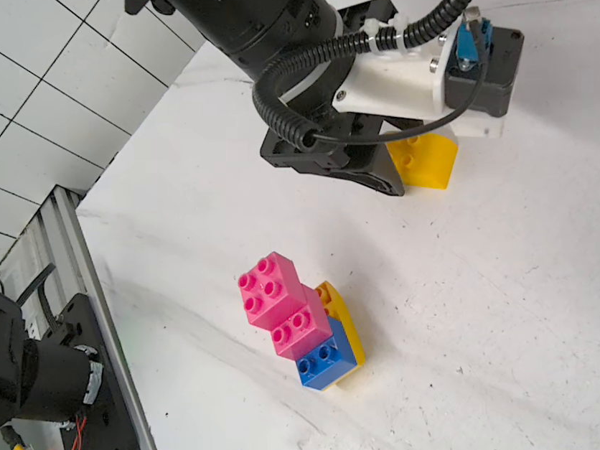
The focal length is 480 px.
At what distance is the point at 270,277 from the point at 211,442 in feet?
0.509

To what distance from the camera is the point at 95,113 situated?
2.161 ft

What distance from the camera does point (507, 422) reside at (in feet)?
0.843

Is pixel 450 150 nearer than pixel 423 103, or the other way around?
pixel 423 103

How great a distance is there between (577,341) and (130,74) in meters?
0.599

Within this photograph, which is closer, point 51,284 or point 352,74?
point 352,74

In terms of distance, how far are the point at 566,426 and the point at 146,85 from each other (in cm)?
61.6

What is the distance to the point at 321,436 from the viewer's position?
12.68 inches

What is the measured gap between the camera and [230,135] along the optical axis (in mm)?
506

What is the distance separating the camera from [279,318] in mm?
297

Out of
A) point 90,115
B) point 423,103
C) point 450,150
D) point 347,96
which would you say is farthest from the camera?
point 90,115

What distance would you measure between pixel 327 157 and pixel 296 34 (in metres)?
0.065

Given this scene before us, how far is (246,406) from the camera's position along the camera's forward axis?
1.205ft

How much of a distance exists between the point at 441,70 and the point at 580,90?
0.131 m

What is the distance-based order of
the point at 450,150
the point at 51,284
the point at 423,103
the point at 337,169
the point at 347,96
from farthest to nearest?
1. the point at 51,284
2. the point at 450,150
3. the point at 337,169
4. the point at 347,96
5. the point at 423,103

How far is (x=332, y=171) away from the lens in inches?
11.84

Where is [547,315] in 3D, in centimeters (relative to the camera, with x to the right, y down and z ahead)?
(14.2, 4.8, 26.3)

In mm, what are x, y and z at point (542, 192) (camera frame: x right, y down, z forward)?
(153, -19, 291)

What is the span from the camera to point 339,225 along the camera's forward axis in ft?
1.241

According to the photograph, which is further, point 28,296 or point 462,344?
point 28,296

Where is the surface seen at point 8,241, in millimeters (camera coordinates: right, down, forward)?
(-386, 20, 690)

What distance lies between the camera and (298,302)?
29.2 centimetres

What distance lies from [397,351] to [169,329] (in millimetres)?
228
